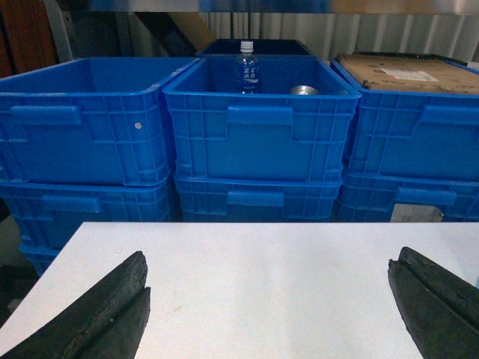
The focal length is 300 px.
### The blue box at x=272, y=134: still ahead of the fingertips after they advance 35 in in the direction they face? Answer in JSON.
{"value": false}

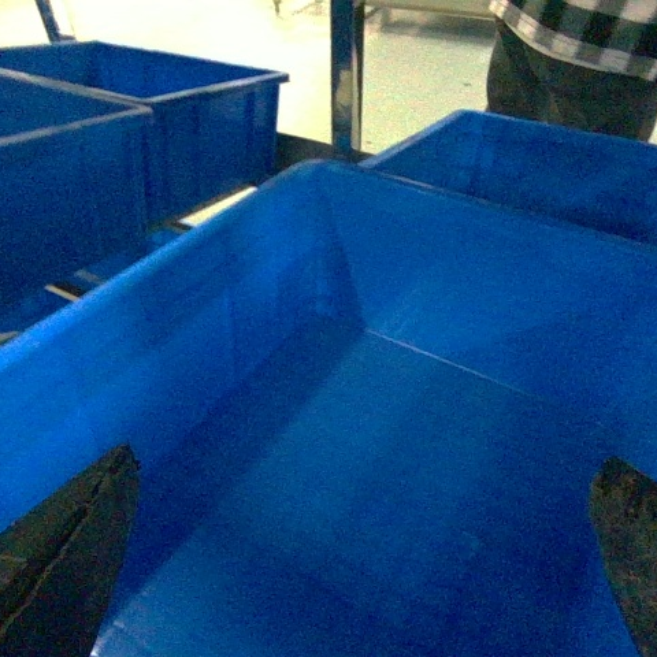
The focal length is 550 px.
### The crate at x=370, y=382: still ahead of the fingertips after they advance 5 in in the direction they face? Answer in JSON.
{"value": true}

